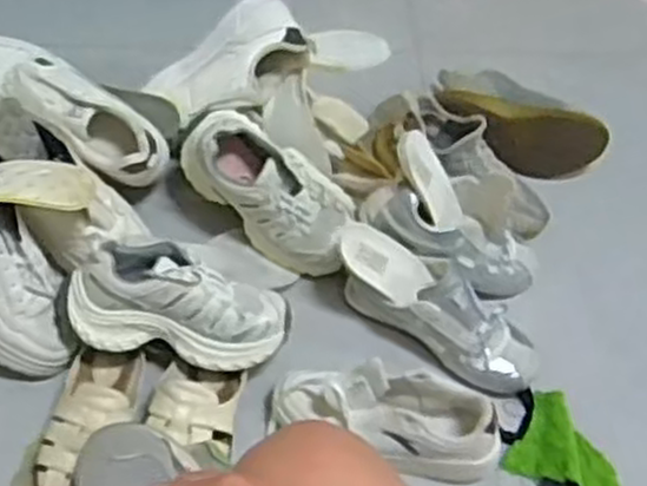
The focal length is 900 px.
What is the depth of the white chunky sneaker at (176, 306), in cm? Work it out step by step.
Opposite edges: (67, 282), (287, 324)
Real span across the line of sight ≈ 25.5 cm
Apparent span = √((287 - 67)² + (324 - 282)²) = 224 px
Distance = focal length · real span / apparent span = 900 · 25.5 / 224 = 102.5 cm
